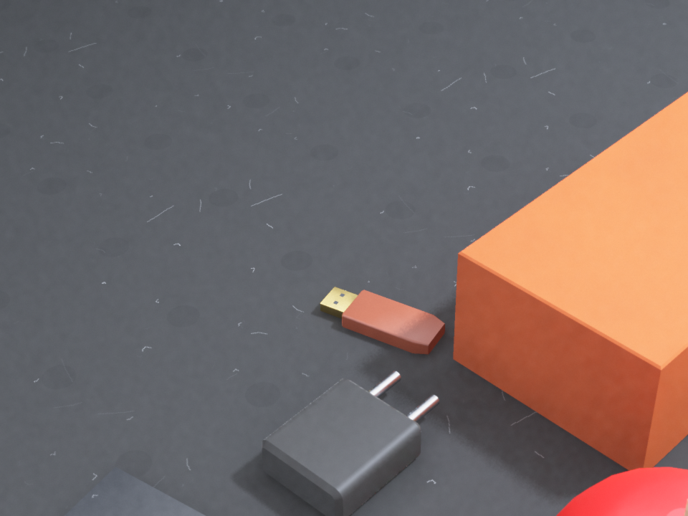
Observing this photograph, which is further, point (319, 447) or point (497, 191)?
point (497, 191)

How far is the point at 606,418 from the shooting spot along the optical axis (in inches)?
19.19

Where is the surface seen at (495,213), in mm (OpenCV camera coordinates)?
(68, -20, 612)

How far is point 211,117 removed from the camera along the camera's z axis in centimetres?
67.5

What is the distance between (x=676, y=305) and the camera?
18.83 inches

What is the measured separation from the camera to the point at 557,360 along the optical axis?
49.2cm

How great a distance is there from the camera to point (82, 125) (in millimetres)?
672

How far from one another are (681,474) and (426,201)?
9.67 inches

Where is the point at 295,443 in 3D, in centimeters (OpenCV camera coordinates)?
(-1.7, 6.6, 48.3)

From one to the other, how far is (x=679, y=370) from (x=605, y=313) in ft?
0.10

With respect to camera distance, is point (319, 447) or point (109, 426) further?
point (109, 426)

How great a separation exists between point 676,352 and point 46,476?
0.23m

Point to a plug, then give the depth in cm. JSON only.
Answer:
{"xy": [345, 446], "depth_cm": 48.1}

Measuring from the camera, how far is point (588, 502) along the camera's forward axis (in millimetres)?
395

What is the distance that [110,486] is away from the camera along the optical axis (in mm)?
486

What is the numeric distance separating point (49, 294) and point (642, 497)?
0.936 ft

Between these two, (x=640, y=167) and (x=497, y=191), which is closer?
(x=640, y=167)

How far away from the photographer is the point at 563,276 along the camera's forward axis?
0.49 m
